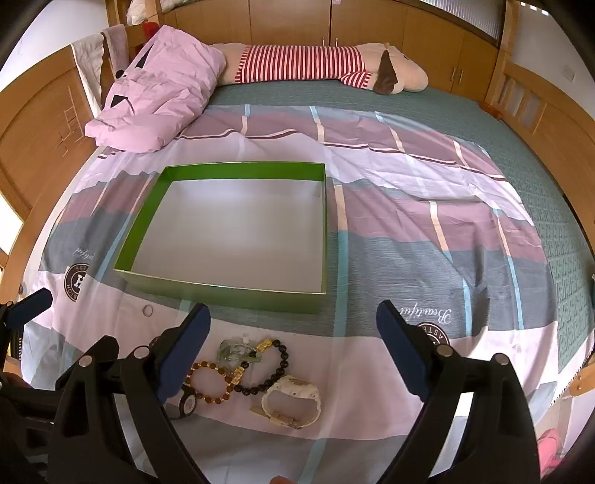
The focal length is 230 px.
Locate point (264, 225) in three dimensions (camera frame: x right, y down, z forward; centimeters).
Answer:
(-4.7, -2.7, 36.3)

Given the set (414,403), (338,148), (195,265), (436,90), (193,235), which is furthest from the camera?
(436,90)

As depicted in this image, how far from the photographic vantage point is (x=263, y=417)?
0.210m

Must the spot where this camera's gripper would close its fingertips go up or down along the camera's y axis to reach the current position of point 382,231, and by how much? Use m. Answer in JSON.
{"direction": "up", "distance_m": 0.054}

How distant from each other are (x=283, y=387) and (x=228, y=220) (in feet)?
0.872

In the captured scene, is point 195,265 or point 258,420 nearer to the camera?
point 258,420

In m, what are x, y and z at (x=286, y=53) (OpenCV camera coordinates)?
(-0.030, -0.786, 0.713)

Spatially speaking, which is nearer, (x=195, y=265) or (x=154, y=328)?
(x=154, y=328)

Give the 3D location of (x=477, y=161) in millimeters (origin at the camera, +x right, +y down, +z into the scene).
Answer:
(534, -235, 475)

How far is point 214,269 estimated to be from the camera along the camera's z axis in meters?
0.320

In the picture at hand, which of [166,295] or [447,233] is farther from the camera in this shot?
[447,233]

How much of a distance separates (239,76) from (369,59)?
54.1 centimetres

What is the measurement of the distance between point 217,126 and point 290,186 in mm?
360

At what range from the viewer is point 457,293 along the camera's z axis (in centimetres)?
27.6

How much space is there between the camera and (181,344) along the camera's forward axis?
80mm

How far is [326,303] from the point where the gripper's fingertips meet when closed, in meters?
0.173

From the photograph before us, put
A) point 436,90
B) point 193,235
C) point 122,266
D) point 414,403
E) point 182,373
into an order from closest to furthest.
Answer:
point 182,373 < point 414,403 < point 122,266 < point 193,235 < point 436,90

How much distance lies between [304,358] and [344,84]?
970 mm

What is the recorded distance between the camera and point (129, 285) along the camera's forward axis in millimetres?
302

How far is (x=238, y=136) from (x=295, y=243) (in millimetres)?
335

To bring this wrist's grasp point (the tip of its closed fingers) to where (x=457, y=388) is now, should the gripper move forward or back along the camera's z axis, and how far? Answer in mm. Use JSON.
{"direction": "back", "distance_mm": 81}

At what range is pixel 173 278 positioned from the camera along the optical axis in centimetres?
31.1

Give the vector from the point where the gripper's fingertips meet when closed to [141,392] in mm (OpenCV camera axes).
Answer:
(-49, 11, -81)

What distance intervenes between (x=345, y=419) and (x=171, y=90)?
0.835 metres

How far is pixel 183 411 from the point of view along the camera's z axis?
0.205 metres

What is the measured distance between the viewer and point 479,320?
244 millimetres

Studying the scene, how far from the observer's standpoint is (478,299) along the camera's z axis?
265 mm
